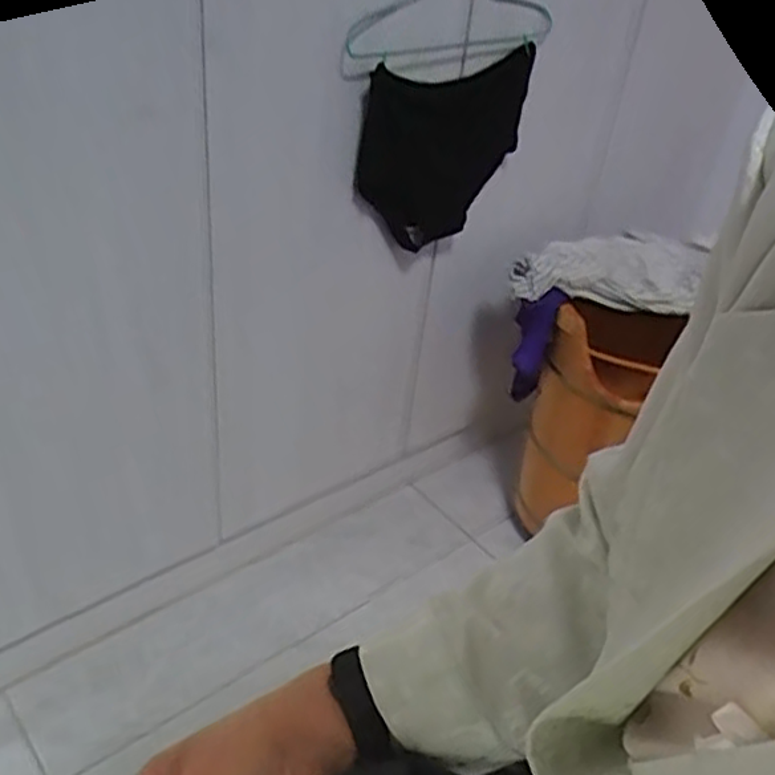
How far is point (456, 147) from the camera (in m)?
1.013
